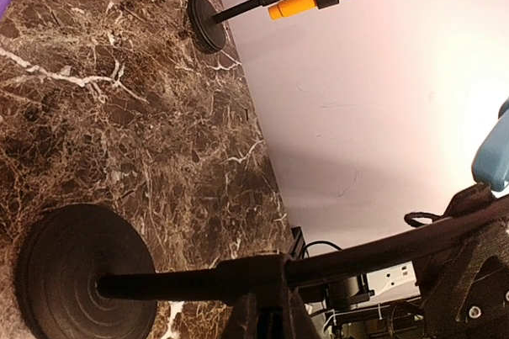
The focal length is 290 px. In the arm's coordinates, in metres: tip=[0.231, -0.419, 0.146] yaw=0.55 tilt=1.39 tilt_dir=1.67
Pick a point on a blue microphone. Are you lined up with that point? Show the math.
Blue microphone: at (505, 143)
Going straight down, the gripper lands at: (269, 305)
Gap right in the picture: about 0.005 m
Gap up in the picture: about 0.043 m
Picture right, in the arm's axes = (cos(yaw), sin(yaw)) = (cos(0.55), sin(0.55)) = (0.853, 0.523)
Picture up, in the arm's axes = (-sin(yaw), cos(yaw)) = (-0.523, 0.853)
Move = gap right * picture right + gap up * picture up = 0.005 * (0.853, 0.523) + 0.043 * (-0.523, 0.853) = (-0.018, 0.039) m
New position = tip + move = (0.231, -0.419) + (-0.018, 0.039) = (0.213, -0.380) m
Distance to move = sqrt((-0.018)^2 + 0.039^2) = 0.043 m
Lined up (within 0.02 m)? 0.043 >= 0.02, so no
